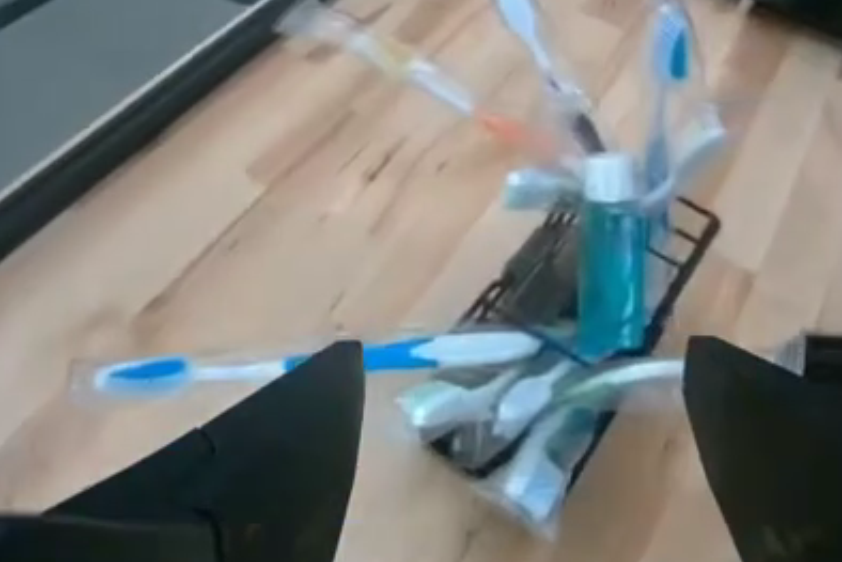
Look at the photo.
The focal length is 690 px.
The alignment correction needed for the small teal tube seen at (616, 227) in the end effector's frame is 5.5 centimeters right and 5.0 centimeters down.
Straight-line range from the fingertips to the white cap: 21.8 centimeters.
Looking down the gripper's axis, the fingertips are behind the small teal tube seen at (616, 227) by 20.0 centimeters.
